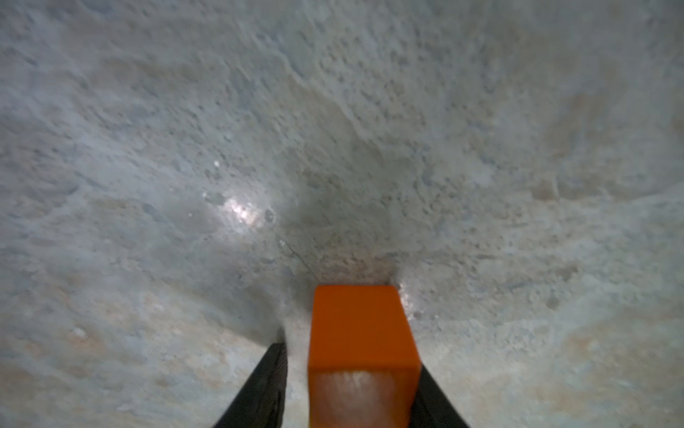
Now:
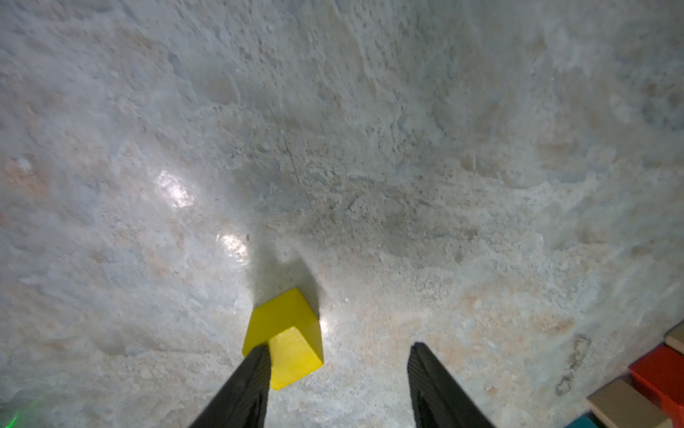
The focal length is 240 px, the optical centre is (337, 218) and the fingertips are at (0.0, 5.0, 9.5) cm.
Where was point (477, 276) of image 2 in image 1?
[586, 316]
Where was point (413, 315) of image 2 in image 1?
[499, 372]
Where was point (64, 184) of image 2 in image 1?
[113, 338]
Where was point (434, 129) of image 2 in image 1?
[480, 167]
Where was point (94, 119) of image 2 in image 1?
[110, 283]
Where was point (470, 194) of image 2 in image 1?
[556, 227]
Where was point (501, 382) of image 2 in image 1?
[647, 417]
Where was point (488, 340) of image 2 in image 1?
[618, 379]
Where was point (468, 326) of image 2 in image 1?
[583, 370]
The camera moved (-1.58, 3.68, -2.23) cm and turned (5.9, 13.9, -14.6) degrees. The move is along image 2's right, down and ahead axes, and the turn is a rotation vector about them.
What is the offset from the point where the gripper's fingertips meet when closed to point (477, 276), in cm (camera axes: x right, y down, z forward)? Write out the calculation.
In image 1: (586, 316)
Lens distortion: small
Without the rotation = (586, 316) rotated by (-5.9, -13.9, 14.6) degrees = (468, 372)
Parallax in y = 372 - 276 = 96 px
Pixels from centre = 372 - 218 = 154 px
Depth = (focal length * move down - pixels from centre * move ahead) / parallax = (240 * 3.68 - 154 * (-2.23)) / 96 = (883.2 - (-343.42)) / 96 = 1226.62 / 96 = 12.8 cm
Right of the camera ~ 7.5 cm
Down from the camera ~ 2.9 cm
Offset = (right, down, depth) - fingertips = (7.5, 2.9, 12.8) - (0.0, 5.0, 9.5) = (7.5, -2.1, 3.3) cm
Between the fingers? no
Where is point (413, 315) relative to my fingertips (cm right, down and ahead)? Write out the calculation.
In image 1: (499, 372)
Lens distortion: small
Without the rotation = (499, 372) rotated by (-5.9, -13.9, 14.6) degrees = (391, 419)
Parallax in y = 419 - 315 = 104 px
Pixels from centre = 419 - 218 = 201 px
Depth = (focal length * move down - pixels from centre * move ahead) / parallax = (240 * 3.68 - 201 * (-2.23)) / 104 = (883.2 - (-448.23)) / 104 = 1331.43 / 104 = 12.8 cm
Right of the camera ~ 4.1 cm
Down from the camera ~ 4.9 cm
Offset = (right, down, depth) - fingertips = (4.1, 4.9, 12.8) - (0.0, 5.0, 9.5) = (4.1, -0.1, 3.3) cm
Between the fingers? no
